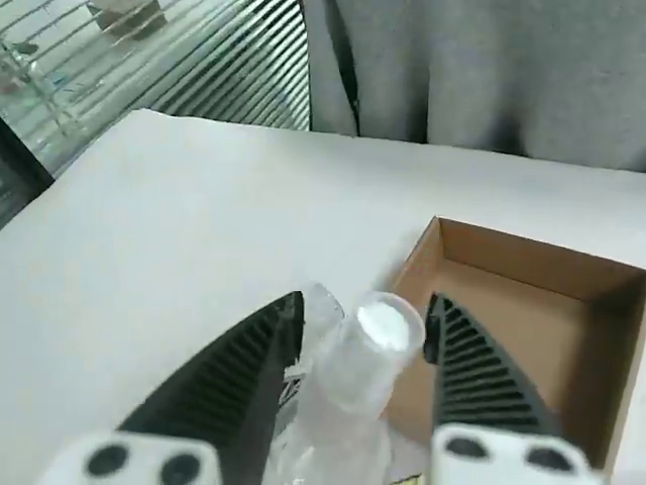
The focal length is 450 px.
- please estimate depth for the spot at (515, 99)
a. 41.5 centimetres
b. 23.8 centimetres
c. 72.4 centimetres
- a
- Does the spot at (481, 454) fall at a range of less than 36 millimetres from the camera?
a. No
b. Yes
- a
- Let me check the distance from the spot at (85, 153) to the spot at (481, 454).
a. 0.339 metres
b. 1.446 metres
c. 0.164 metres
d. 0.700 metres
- d
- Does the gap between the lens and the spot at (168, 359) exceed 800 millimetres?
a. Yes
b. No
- b
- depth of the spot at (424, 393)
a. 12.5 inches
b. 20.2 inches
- a
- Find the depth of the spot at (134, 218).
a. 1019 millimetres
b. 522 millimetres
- b
